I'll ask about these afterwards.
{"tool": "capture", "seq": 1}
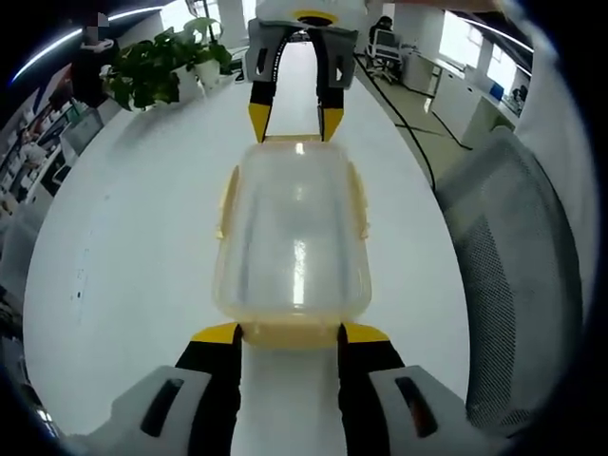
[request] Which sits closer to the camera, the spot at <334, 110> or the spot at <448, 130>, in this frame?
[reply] spot at <334, 110>
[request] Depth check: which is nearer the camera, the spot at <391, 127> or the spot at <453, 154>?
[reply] spot at <391, 127>
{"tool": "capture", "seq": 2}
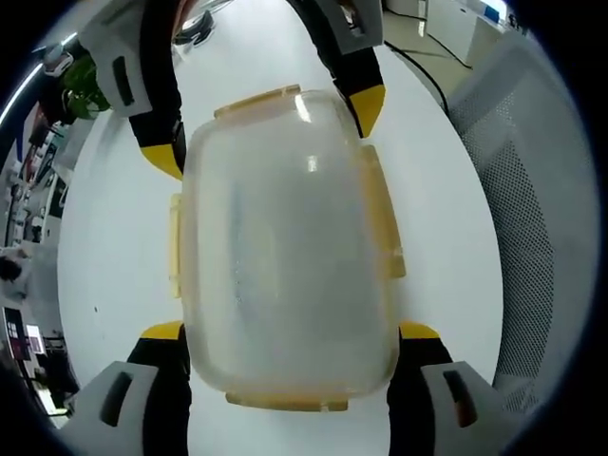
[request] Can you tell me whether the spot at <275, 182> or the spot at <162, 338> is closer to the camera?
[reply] spot at <162, 338>
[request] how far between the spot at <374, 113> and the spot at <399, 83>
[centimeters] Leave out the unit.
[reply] 16.3
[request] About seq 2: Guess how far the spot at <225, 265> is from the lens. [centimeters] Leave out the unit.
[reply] 12.0
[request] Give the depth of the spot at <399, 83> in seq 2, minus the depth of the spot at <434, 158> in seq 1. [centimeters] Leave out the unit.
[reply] -128.8
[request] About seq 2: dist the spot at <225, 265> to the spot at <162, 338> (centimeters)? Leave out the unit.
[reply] 6.2
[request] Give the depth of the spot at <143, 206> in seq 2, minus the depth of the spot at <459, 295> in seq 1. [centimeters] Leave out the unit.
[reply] 4.4
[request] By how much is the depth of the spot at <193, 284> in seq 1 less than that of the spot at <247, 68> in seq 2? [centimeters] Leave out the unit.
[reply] 4.0
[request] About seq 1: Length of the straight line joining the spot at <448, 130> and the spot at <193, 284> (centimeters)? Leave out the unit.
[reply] 285.4
